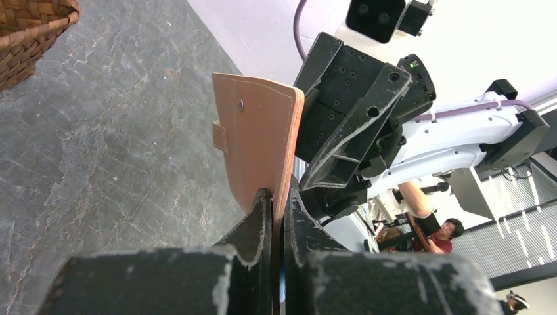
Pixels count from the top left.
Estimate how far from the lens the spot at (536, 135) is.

0.384 meters

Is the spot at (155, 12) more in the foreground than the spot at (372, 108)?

no

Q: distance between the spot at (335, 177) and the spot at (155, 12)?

0.423 meters

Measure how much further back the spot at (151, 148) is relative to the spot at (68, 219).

0.104 meters

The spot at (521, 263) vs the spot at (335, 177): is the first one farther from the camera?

yes

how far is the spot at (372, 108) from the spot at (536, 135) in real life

0.334 meters

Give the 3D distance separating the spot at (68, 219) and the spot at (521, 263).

4.920 meters

